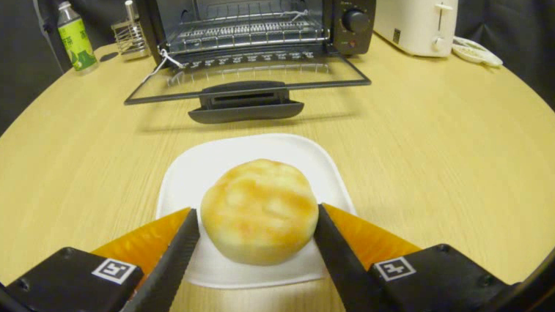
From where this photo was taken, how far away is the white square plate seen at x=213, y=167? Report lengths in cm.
Roughly 19.4 cm.
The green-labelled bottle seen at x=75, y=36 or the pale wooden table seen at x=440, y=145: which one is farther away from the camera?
The green-labelled bottle is further.
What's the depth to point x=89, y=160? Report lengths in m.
It's roughly 0.203 m from the lens.
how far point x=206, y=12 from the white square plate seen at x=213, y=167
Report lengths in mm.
Around 435 mm, point to point.
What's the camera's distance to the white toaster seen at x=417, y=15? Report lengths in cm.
Estimated at 28.1 cm.
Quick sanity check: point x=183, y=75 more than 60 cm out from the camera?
No.
